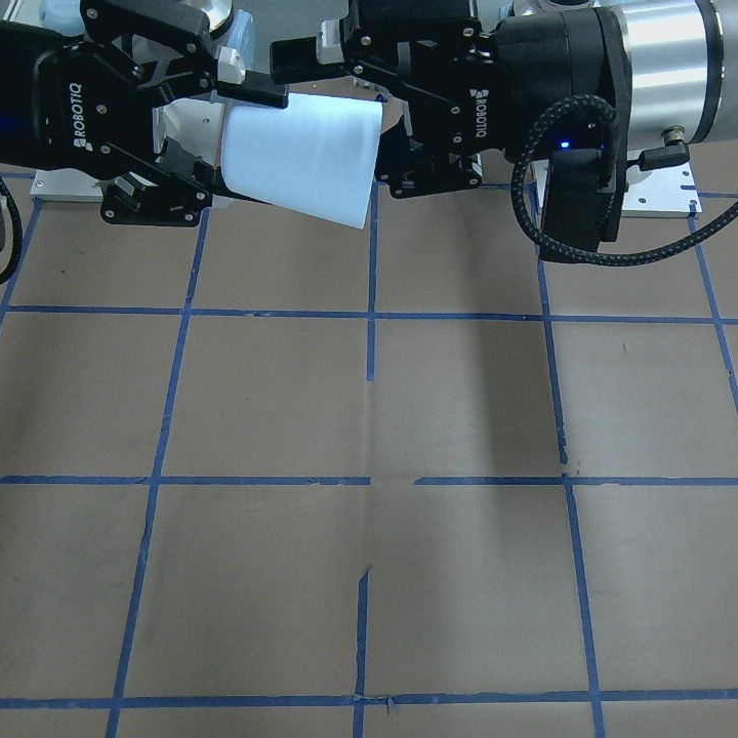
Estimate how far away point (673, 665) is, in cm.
76.6
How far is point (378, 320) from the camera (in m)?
0.96
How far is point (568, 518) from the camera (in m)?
0.84
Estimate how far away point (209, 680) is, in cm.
73.5
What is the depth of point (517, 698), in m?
0.74
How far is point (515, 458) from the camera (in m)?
0.87
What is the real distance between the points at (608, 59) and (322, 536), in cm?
61.1
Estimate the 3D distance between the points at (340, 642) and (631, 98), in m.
0.61
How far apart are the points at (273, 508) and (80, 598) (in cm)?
22.1
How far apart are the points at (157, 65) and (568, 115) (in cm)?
22.8
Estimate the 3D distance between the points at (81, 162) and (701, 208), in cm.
92.7
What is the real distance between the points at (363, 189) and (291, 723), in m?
0.56
